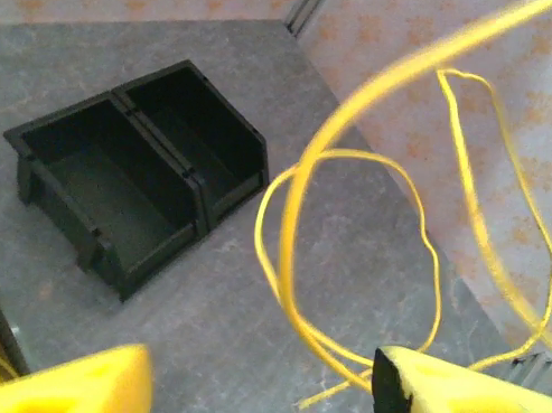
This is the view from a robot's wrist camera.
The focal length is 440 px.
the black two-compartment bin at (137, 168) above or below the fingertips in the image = above
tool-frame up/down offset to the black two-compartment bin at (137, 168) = 10 cm down
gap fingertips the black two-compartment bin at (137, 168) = 43 cm
